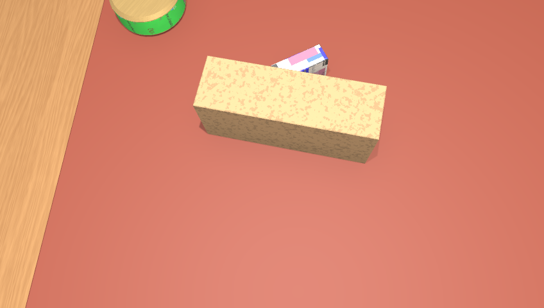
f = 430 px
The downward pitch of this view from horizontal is 72 deg.
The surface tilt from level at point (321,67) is 90 deg.
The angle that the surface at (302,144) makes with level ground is 90 deg.
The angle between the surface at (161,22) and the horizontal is 90 deg.
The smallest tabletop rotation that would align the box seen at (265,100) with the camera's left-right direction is 12 deg.
